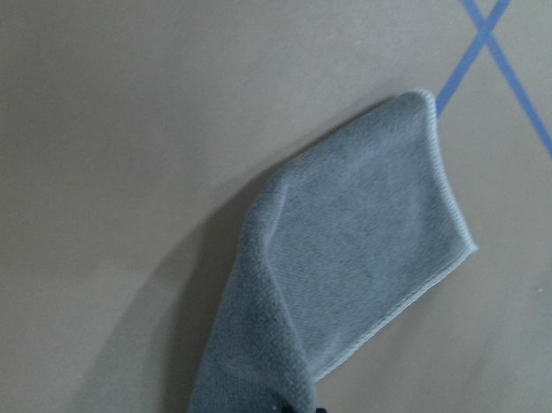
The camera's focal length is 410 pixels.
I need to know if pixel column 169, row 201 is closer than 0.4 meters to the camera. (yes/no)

Yes.

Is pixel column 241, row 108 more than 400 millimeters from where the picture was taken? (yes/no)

No.

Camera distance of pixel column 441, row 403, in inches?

Roughly 12.1 inches from the viewpoint.

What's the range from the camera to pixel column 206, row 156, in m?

0.199 meters or so.

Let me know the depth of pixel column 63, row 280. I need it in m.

Somewhere near 0.177 meters.

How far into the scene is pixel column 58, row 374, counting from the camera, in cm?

Roughly 18.1 centimeters.

